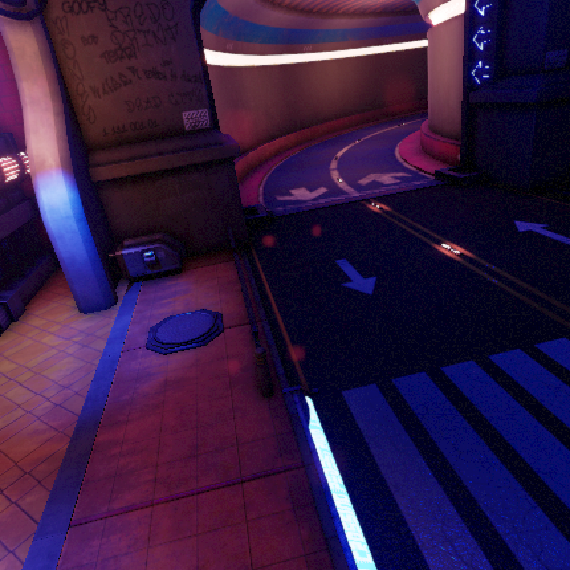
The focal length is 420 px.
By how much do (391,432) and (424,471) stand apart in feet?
3.01

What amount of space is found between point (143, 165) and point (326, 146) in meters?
29.0

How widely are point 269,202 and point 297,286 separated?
11779 mm

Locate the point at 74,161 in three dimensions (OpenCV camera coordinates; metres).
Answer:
(-6.25, -3.68, 12.59)

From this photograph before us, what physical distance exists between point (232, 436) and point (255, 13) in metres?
32.1

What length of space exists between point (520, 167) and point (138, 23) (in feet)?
53.2

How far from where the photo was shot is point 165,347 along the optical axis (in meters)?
10.6

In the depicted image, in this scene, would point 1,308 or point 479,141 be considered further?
point 479,141

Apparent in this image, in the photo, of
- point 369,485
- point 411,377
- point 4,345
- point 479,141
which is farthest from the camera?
point 479,141

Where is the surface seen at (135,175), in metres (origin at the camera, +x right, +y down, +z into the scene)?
(-5.34, -3.90, 15.17)

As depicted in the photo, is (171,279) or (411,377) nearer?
(411,377)

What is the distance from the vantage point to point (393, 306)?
11.4 meters

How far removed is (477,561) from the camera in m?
5.30

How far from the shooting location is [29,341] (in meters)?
12.2

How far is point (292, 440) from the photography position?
23.9ft

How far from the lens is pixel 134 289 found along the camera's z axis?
1453 centimetres

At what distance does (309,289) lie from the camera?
42.8ft

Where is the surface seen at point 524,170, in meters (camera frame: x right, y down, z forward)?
(10.36, -4.96, 18.53)

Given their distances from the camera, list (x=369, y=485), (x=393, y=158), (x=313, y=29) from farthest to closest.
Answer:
1. (x=313, y=29)
2. (x=393, y=158)
3. (x=369, y=485)

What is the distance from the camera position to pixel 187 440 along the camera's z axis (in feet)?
25.1

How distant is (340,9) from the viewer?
4220cm

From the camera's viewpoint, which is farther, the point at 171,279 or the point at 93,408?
the point at 171,279

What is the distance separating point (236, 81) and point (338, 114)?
2076 cm
